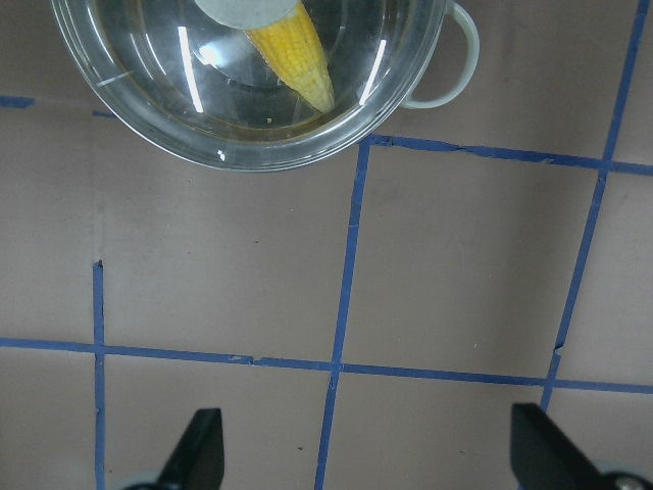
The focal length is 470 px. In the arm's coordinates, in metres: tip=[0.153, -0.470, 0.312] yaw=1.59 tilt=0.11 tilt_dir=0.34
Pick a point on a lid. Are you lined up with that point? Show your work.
Lid: pixel (196, 84)
Going straight down, the gripper lands at: (330, 242)
Offset right in the image ≈ -0.111 m
Offset up in the image ≈ 0.145 m
Image right, in the arm's axes = (cos(yaw), sin(yaw)) = (cos(1.59), sin(1.59)) = (-0.019, 1.000)
Image up, in the arm's axes = (-sin(yaw), cos(yaw)) = (-1.000, -0.019)
Move = offset right × image right + offset up × image up = -0.111 × (-0.019, 1.000) + 0.145 × (-1.000, -0.019) = (-0.143, -0.114) m
New position = tip + move = (0.153, -0.470) + (-0.143, -0.114) = (0.010, -0.584) m
Length of the move = √((-0.143)² + (-0.114)²) = 0.183 m
Lined up (within 0.02 m)? 0.183 ≥ 0.02, so no
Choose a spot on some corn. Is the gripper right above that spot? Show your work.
Corn: pixel (289, 45)
Going straight down, the gripper lands at: (330, 242)
Offset right in the image ≈ -0.031 m
Offset up in the image ≈ 0.164 m
Image right, in the arm's axes = (cos(yaw), sin(yaw)) = (cos(1.59), sin(1.59)) = (-0.019, 1.000)
Image up, in the arm's axes = (-sin(yaw), cos(yaw)) = (-1.000, -0.019)
Move = offset right × image right + offset up × image up = -0.031 × (-0.019, 1.000) + 0.164 × (-1.000, -0.019) = (-0.163, -0.034) m
New position = tip + move = (0.153, -0.470) + (-0.163, -0.034) = (-0.010, -0.504) m
Length of the move = √((-0.163)² + (-0.034)²) = 0.167 m
Lined up (within 0.02 m)? 0.167 ≥ 0.02, so no
